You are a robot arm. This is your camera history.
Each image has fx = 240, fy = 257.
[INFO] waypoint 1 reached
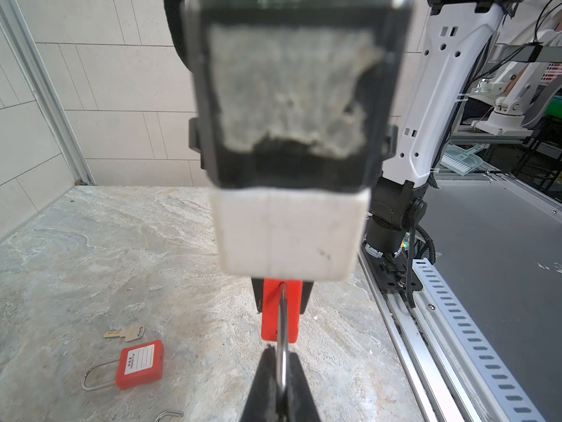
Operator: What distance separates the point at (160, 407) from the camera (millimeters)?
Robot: 251 millimeters
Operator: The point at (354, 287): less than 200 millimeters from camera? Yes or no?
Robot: no
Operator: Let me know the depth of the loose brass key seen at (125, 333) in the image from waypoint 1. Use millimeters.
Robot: 316 millimeters
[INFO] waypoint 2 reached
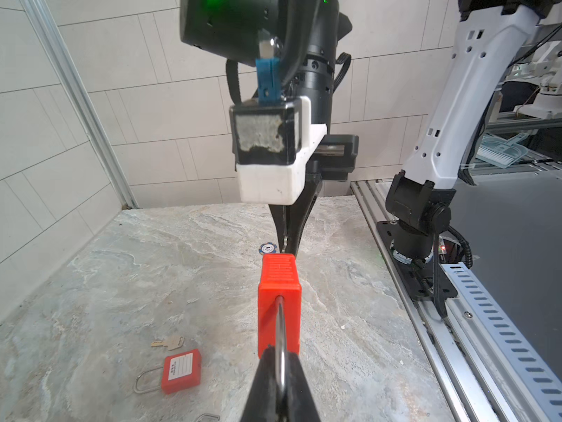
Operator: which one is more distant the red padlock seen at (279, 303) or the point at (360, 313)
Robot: the point at (360, 313)
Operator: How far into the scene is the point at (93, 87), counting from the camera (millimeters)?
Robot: 623 millimeters
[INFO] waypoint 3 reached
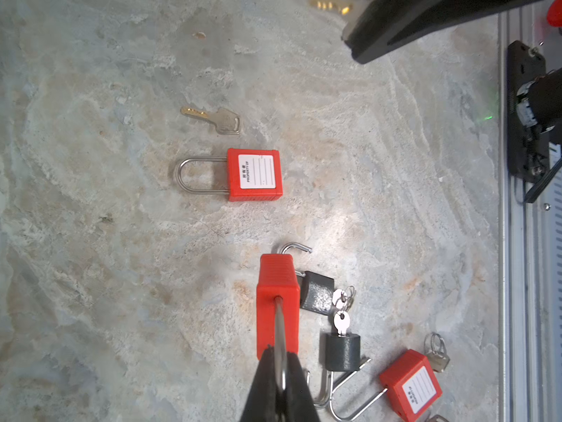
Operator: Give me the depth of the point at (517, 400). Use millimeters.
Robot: 277 millimeters
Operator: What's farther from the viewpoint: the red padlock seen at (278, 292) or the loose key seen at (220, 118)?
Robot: the loose key
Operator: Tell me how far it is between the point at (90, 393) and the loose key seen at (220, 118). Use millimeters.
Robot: 221 millimeters
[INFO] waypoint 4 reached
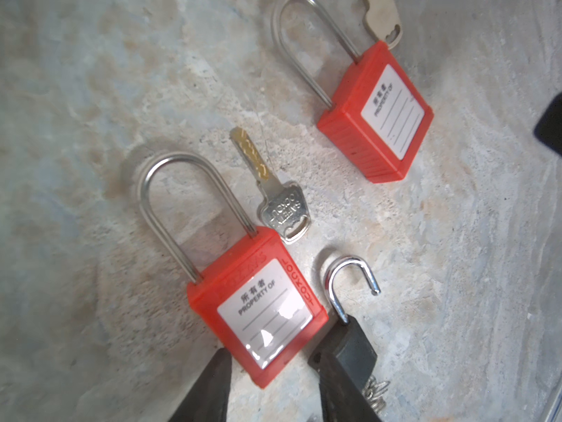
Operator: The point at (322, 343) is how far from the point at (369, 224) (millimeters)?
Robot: 64 millimeters
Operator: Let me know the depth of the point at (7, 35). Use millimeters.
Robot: 72 millimeters
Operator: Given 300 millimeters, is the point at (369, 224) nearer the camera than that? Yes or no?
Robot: yes
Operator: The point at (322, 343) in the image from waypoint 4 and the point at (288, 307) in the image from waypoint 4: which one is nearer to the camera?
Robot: the point at (288, 307) in the image from waypoint 4
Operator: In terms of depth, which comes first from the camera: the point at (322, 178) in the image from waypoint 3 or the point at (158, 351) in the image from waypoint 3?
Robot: the point at (158, 351) in the image from waypoint 3
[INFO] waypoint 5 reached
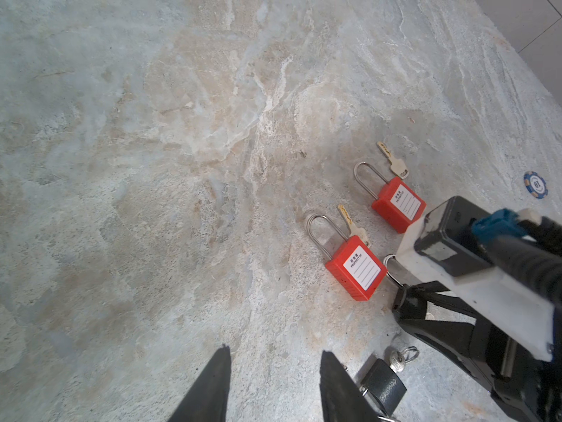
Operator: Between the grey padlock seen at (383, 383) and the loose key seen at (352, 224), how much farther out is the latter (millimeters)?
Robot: 54 millimeters
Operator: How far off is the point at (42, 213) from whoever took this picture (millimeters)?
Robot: 183 millimeters
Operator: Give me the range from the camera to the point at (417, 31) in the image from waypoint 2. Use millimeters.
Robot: 560 millimeters
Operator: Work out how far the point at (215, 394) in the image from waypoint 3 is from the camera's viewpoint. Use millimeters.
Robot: 179 millimeters
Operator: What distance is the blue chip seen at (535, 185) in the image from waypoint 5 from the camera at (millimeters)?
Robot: 361 millimeters
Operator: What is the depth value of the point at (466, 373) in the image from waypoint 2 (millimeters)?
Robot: 291 millimeters
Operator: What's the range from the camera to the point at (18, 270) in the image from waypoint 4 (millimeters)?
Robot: 72 millimeters
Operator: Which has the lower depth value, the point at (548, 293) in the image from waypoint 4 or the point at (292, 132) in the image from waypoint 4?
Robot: the point at (292, 132) in the image from waypoint 4
